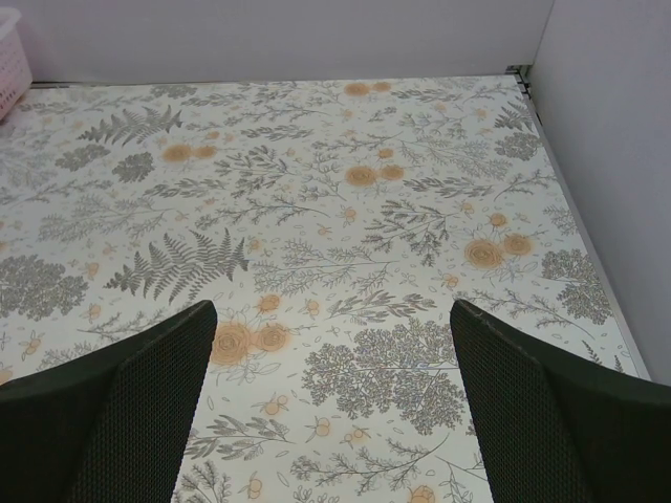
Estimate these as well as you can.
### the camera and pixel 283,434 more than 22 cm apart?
Yes.

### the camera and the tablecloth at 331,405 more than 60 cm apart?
No.

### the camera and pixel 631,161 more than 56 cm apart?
No.

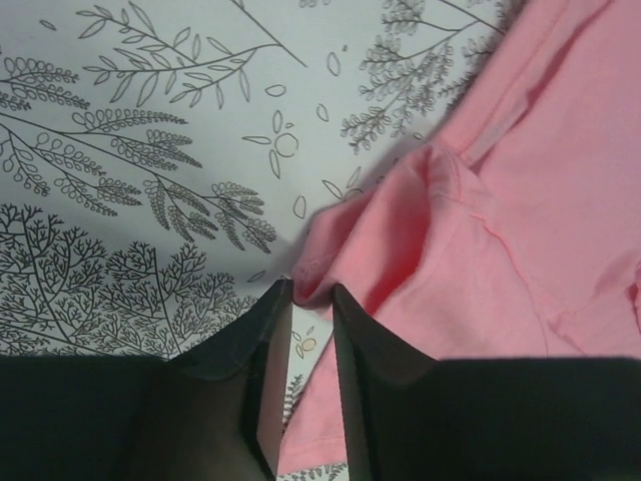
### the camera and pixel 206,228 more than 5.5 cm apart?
Yes.

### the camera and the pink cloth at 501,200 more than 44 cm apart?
No.

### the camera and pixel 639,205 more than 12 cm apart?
Yes.

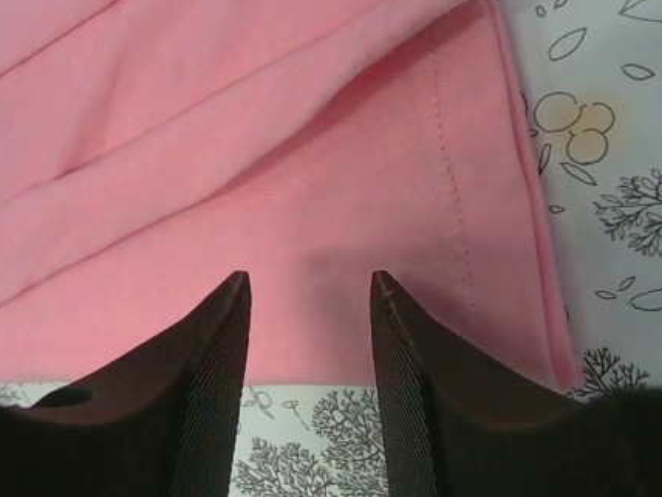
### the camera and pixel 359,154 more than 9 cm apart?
Yes.

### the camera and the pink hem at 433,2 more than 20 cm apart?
No.

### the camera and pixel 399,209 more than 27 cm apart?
No.

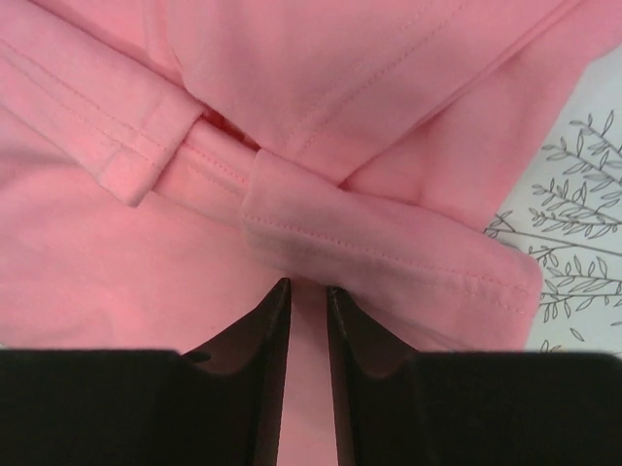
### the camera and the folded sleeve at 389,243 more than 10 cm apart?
Yes.

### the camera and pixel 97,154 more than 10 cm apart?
Yes.

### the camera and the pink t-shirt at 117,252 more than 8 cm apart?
Yes.

